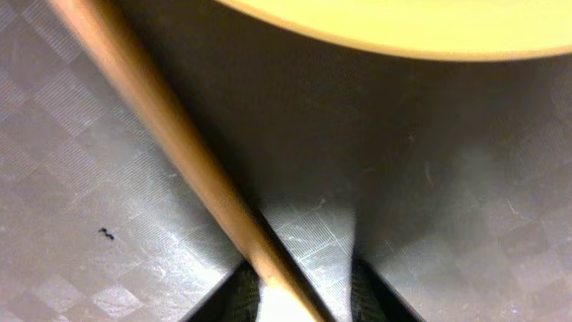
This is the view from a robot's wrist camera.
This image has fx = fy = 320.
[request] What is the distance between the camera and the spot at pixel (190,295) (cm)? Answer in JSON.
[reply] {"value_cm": 9.9}
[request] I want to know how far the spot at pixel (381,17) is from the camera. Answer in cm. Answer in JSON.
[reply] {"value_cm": 6.5}
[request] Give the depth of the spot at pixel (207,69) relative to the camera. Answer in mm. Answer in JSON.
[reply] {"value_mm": 72}
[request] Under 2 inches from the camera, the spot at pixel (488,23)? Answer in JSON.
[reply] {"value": false}
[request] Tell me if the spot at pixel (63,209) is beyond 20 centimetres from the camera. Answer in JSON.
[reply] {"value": false}
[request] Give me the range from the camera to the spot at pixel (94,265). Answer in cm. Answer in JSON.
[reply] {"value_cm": 9.6}
